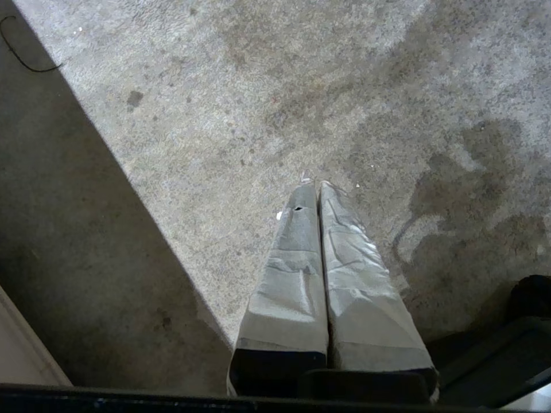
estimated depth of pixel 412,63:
48.1 cm
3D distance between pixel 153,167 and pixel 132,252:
13.0 cm
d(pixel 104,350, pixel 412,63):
60.9 cm
